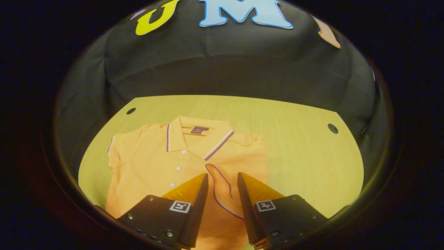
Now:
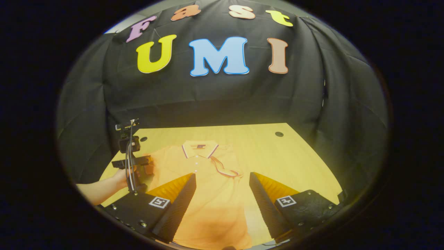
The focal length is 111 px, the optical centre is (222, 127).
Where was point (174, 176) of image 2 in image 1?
[139, 184]
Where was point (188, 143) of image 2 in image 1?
[179, 121]
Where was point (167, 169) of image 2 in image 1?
[132, 167]
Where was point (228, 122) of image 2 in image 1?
[257, 94]
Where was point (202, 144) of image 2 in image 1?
[202, 127]
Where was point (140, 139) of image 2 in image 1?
[127, 111]
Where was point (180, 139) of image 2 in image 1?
[173, 111]
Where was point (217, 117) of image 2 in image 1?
[240, 83]
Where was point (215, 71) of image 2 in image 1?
[239, 20]
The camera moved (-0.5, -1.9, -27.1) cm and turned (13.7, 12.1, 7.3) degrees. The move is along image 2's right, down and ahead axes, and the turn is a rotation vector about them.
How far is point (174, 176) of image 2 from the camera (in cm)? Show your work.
Match in image 1: (139, 184)
Lens distortion: too large to triangulate
Depth ≈ 34.8 cm
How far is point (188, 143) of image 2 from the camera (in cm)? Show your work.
Match in image 1: (179, 121)
Lens distortion: small
Corrected for the turn = (179, 121) rotated by (-13.7, -12.1, -7.3) degrees = (149, 157)
Shift in x = 149 − 188 = -39 px
Pixels from centre = 149 − 222 = -73 px
Depth = (focal length × move right − pixels from centre × move ahead) / shift = (111 × (-0.5) − (-73) × (-27.1)) / (-39) = (-55.5 − 1978.3) / (-39) = -2033.8 / (-39) = 52.1 cm
